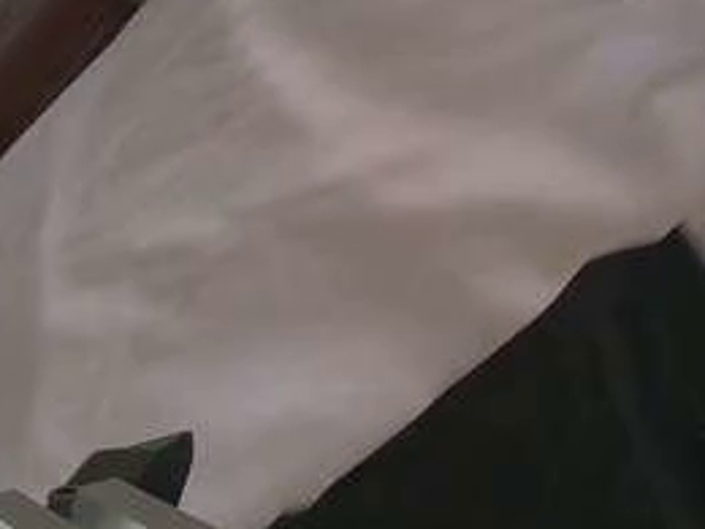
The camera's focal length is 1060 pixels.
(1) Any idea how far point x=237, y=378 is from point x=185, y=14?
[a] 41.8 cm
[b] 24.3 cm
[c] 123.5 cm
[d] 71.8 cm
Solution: [d]
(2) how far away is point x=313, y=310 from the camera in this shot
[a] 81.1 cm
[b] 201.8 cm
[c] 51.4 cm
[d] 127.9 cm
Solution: [c]
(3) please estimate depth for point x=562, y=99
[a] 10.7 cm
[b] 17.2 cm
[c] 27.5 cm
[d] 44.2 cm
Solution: [d]
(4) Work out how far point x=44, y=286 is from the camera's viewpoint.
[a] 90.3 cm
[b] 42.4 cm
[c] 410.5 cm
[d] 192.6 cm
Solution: [a]
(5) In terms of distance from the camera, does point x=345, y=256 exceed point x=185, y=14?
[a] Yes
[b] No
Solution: [b]
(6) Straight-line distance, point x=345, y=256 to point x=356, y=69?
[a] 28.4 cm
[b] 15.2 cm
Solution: [b]
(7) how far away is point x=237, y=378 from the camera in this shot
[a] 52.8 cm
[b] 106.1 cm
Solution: [a]
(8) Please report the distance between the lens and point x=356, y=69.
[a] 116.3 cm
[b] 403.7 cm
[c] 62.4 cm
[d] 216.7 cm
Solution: [c]
